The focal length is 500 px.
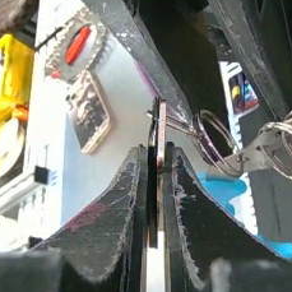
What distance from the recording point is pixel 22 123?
2.69 metres

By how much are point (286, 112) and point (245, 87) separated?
43.5 cm

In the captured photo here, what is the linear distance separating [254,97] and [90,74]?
35.6cm

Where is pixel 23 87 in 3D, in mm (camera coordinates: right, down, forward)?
(-677, -329, 2793)

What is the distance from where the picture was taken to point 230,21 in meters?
0.14

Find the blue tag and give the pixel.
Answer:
(229, 188)

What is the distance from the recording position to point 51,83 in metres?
0.95

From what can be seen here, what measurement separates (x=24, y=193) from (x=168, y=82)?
0.74 metres

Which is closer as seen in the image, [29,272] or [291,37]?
[29,272]

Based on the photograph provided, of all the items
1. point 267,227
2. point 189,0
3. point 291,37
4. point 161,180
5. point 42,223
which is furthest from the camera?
point 42,223

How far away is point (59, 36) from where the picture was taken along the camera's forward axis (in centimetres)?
99.8

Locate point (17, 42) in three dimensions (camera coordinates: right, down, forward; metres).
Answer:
(-0.735, -0.593, 2.852)

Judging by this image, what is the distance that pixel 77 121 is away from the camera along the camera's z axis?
817 millimetres

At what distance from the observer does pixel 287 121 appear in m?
0.15

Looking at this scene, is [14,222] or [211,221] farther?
[14,222]

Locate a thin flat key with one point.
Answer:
(158, 125)

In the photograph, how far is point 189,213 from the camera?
9.7 cm

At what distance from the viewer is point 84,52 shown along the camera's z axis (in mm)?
885

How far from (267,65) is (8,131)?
2704mm
